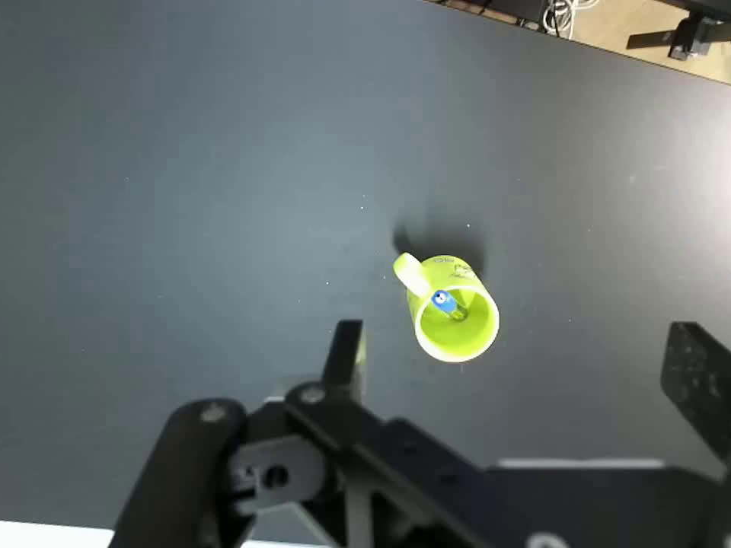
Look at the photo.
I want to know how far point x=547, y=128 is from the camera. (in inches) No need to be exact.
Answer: 23
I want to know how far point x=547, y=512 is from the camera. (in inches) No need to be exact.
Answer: 3
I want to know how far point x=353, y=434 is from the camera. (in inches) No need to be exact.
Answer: 4
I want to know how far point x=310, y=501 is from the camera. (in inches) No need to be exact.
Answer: 5
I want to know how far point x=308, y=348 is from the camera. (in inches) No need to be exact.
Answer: 26
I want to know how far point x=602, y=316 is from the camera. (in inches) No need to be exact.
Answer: 27
